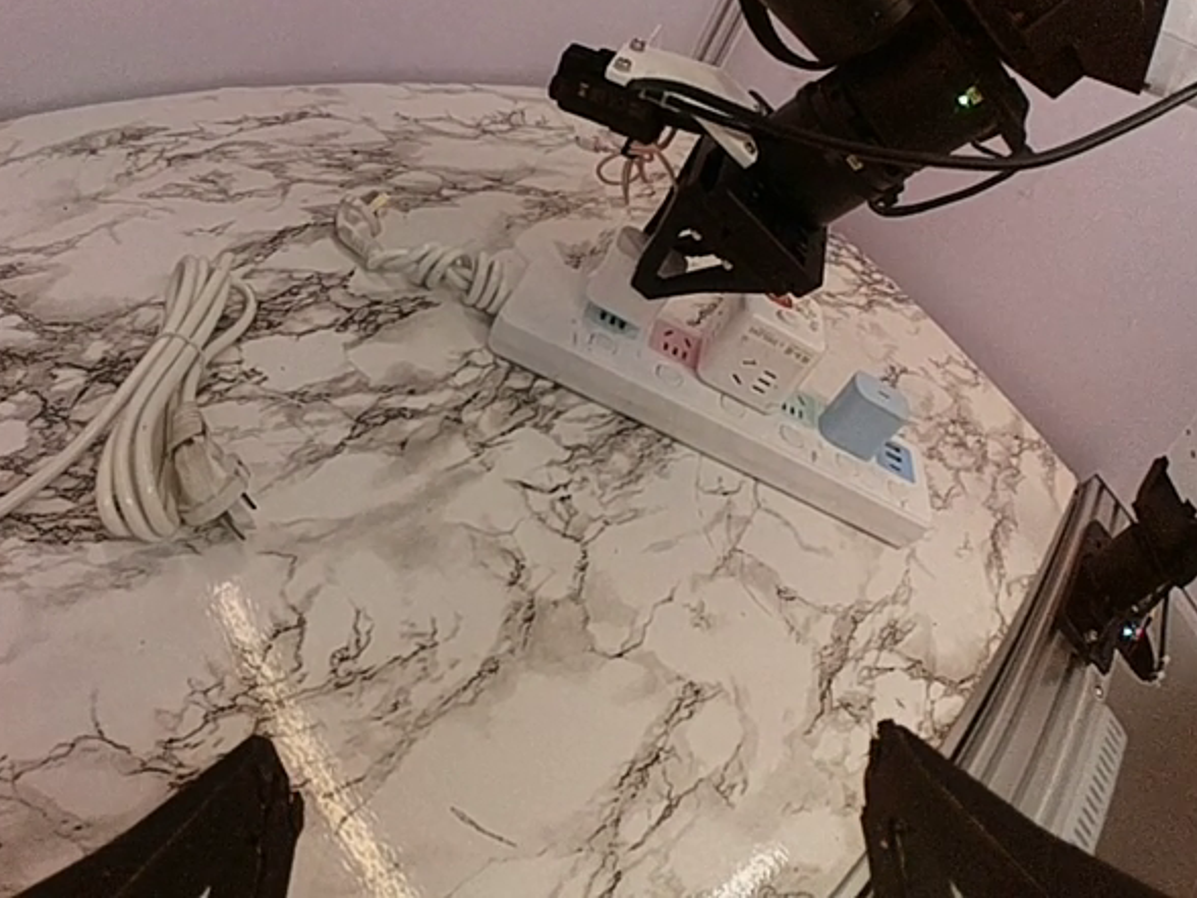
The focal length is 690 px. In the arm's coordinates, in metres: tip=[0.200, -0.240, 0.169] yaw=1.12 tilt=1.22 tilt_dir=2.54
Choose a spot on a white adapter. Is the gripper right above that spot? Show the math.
White adapter: pixel (764, 347)
Spot straight below the gripper: (410, 871)
Offset right in the image ~ 0.148 m
Offset up in the image ~ 0.257 m
Image right, in the arm's axes = (cos(yaw), sin(yaw)) = (cos(1.12), sin(1.12)) = (0.436, 0.900)
Image up, in the arm's axes = (-sin(yaw), cos(yaw)) = (-0.900, 0.436)
Move = offset right * image right + offset up * image up = 0.148 * (0.436, 0.900) + 0.257 * (-0.900, 0.436) = (-0.167, 0.245) m
New position = tip + move = (0.200, -0.240) + (-0.167, 0.245) = (0.033, 0.005) m
Length of the move = sqrt((-0.167)**2 + 0.245**2) = 0.297 m
Lined up (within 0.02 m)? 0.297 >= 0.02, so no
